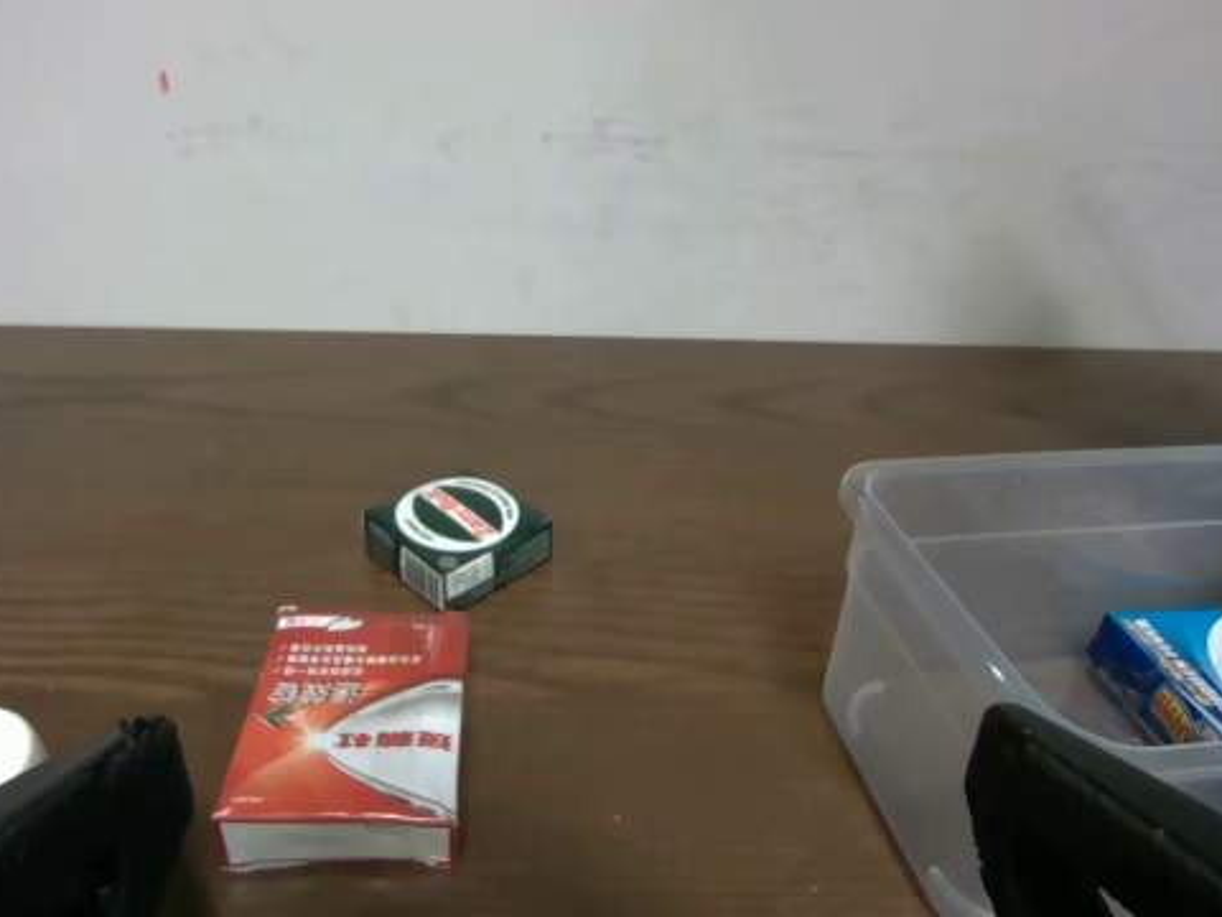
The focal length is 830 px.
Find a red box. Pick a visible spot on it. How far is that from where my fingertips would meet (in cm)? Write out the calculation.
Where the fingertips would meet: at (552, 753), depth ≈ 9.5 cm
Red box: at (339, 780), depth ≈ 25.1 cm
Ahead = object depth - fingertip depth = 25.1 - 9.5 = 15.6 cm
Right of the fingertips ≈ -6.6 cm
Down from the fingertips ≈ 6.3 cm
Straight-line distance = √(ahead² + right² + down²) = √(15.6² + (-6.6)² + 6.3²) = 18.1 cm
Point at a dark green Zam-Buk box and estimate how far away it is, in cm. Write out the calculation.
Position in the image: (459, 536)
Edge pixels: (393, 569), (531, 504)
Span in pixels = √((531 - 393)² + (569 - 504)²) = 153 px
True span ≈ 6.8 cm
Distance from the camera = focal length · true span / span in pixels = 830 · 6.8 / 153 = 36.9 cm
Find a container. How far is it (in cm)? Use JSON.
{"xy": [1014, 546], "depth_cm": 31.5}
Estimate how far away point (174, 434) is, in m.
0.48
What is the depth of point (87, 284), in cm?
58.4
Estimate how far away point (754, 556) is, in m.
0.41
